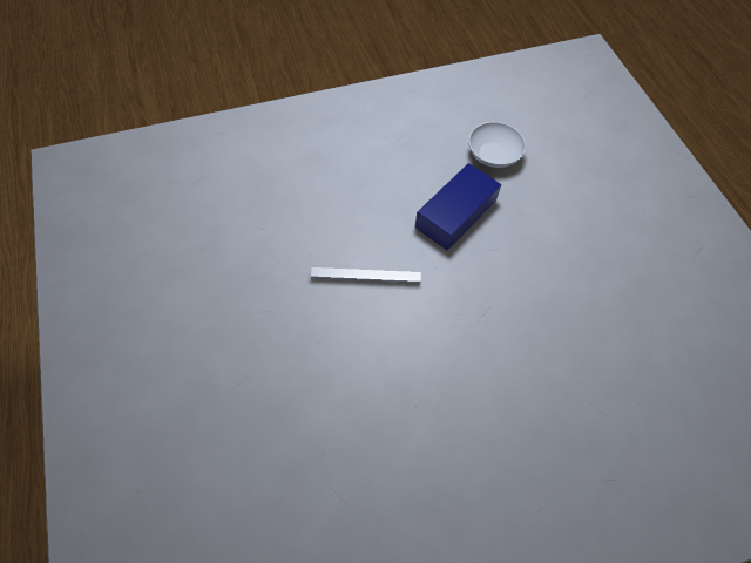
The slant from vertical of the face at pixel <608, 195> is 90°.
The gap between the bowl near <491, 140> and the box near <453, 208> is 1.1 in.
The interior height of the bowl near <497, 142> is 1.0 in.
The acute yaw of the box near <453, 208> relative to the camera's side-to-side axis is 49°.
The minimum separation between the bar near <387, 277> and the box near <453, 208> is 2.3 in.
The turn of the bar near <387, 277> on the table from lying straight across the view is 2°.
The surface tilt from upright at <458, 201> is 90°.
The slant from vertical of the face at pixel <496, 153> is 90°.
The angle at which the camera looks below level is 60°.
